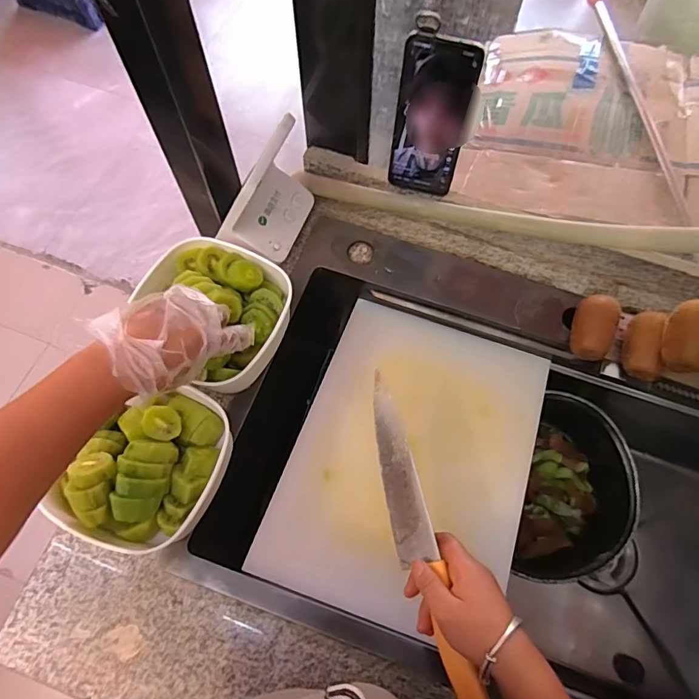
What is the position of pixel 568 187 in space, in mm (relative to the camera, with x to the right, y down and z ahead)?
(432, -315, 930)

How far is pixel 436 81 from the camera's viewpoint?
48.7 cm

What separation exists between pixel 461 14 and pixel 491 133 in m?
0.646

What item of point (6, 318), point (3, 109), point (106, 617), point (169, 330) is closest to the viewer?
point (169, 330)

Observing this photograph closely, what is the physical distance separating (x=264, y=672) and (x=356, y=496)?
7.36 inches

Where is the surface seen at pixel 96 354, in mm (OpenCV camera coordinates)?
(-193, 5, 364)

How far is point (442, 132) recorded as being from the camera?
0.523m

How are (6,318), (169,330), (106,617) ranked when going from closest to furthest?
(169,330), (106,617), (6,318)

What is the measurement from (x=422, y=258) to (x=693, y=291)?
328mm

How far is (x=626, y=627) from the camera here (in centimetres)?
60.9

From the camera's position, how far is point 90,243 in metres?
1.582

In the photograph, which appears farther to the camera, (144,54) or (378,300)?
(378,300)

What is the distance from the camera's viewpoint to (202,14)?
82.30 inches

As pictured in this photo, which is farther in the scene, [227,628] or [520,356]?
[520,356]

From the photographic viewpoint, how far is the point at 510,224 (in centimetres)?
50.7

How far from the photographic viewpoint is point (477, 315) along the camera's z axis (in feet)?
1.916

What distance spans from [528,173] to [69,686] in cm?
107.3

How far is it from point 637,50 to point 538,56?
0.686 ft

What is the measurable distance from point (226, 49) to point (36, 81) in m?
0.721

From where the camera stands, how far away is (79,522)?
1.400 feet

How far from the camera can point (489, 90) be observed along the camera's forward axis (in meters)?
1.094

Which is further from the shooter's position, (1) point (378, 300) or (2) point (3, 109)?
(2) point (3, 109)

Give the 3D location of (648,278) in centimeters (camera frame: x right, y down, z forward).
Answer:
(36.6, -8.5, 56.7)
